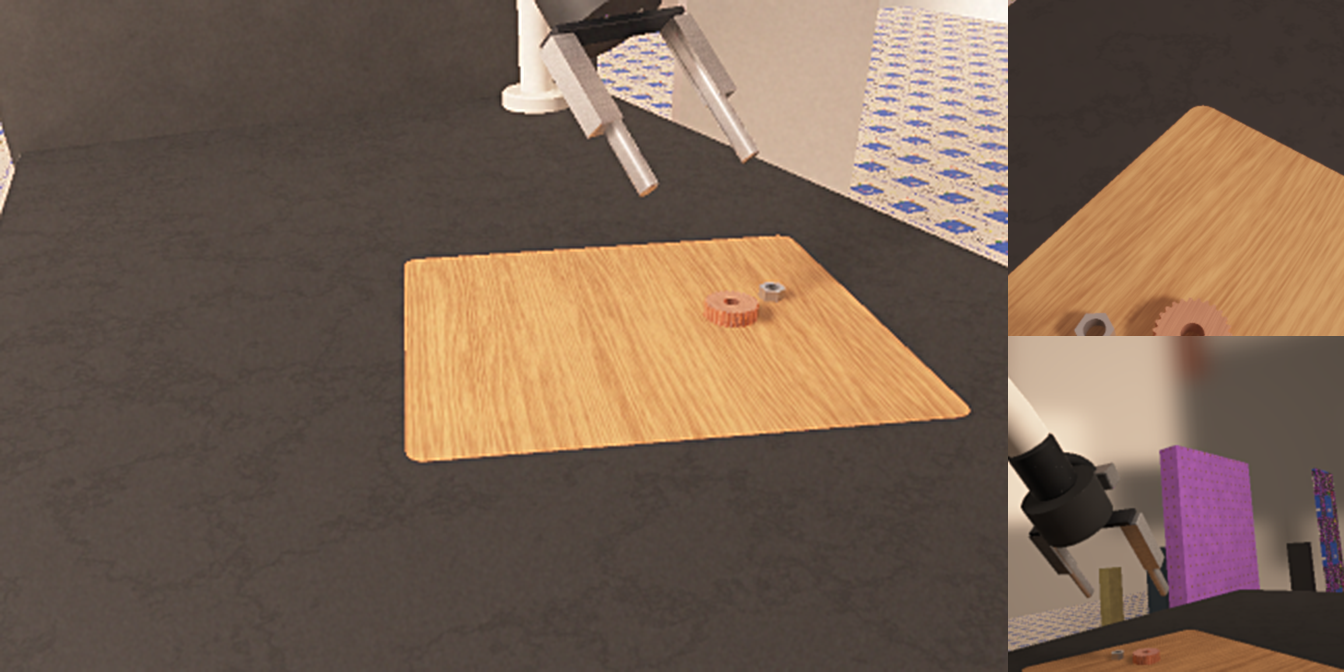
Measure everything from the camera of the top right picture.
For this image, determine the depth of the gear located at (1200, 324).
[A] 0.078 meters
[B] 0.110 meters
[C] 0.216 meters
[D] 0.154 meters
C
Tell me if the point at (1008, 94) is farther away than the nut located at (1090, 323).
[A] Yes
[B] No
A
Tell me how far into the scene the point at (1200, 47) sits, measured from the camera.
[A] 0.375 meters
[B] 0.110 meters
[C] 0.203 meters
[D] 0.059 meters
A
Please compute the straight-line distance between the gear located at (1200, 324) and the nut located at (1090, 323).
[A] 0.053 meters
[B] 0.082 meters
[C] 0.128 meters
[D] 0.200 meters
A
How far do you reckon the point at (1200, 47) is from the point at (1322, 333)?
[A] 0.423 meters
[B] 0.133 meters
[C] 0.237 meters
C
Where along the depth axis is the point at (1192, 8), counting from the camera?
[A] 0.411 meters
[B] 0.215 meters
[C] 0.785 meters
A
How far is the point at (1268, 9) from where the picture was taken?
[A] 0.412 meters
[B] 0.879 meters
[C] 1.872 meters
A
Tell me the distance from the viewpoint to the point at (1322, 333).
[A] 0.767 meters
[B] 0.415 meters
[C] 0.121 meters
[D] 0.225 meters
D
